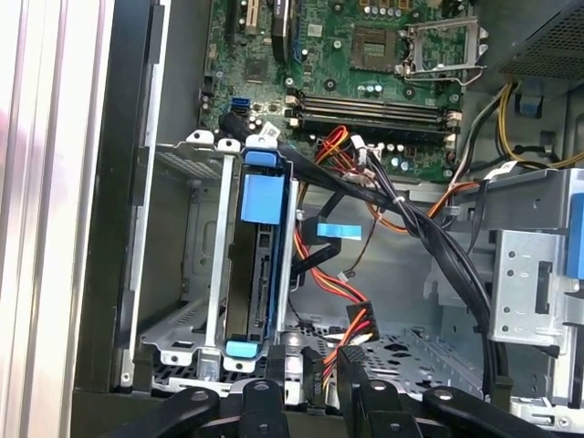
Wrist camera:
Q: Which is the closer of the two, point (377, 163) or point (61, 304)? Answer in a sentence.
A: Point (377, 163) is nearer.
Q: what is the distance from camera to point (580, 140) minus the distance to point (537, 209)
Tell me briefly.
A: Estimated 117mm.
Q: depth of point (335, 75)
Tell me briefly.
A: Roughly 342mm.
Q: Say the depth of point (361, 83). Tell me briefly.
A: Approximately 342mm.
